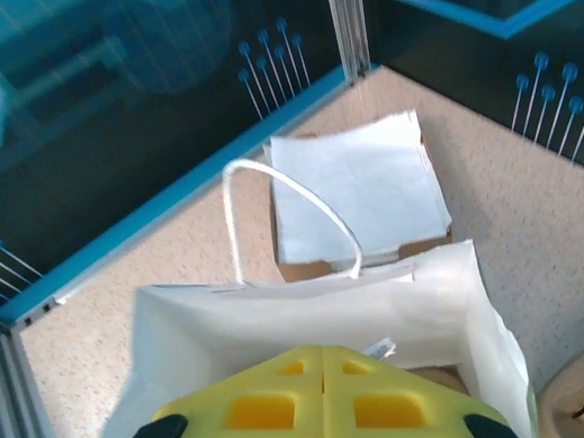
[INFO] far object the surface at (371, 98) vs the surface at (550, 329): the surface at (371, 98)
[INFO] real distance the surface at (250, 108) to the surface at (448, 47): 33 centimeters
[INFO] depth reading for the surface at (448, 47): 62 centimeters
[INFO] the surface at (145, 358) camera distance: 26 centimeters
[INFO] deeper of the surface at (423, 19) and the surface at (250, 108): the surface at (250, 108)
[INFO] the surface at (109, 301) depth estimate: 62 centimeters
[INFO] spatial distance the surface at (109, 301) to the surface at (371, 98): 51 centimeters
